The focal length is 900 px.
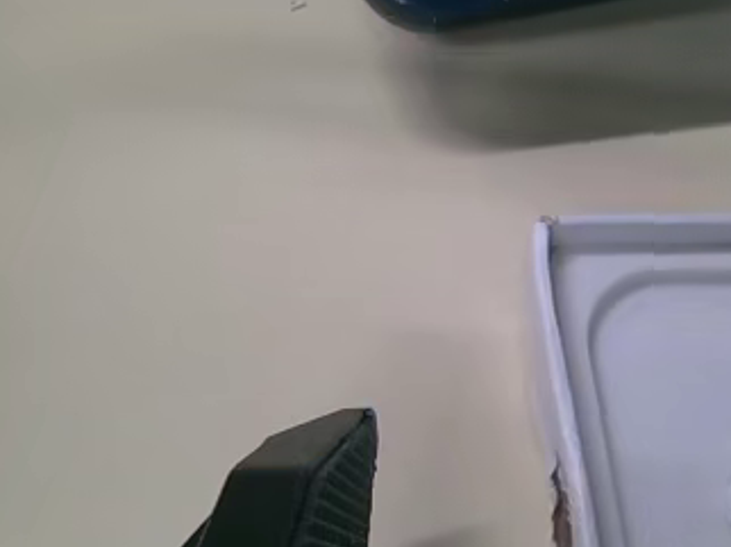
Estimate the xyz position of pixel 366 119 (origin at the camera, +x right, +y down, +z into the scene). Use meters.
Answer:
(0.001, -0.028, 0.172)

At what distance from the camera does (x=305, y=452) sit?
0.268 feet

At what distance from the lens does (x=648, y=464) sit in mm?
110

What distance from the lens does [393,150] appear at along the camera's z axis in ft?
0.546

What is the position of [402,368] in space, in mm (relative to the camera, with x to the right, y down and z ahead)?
(6, 14, 132)

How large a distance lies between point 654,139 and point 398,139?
0.047 metres

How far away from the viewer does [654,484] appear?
108mm

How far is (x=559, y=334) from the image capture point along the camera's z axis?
0.119 metres

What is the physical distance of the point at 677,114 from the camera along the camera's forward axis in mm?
167

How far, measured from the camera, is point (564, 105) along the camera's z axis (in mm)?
170

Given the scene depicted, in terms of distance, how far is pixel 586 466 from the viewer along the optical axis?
4.32 inches

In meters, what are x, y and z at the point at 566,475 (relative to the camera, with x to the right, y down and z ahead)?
(0.025, 0.025, 0.110)

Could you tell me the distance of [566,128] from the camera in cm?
16.6
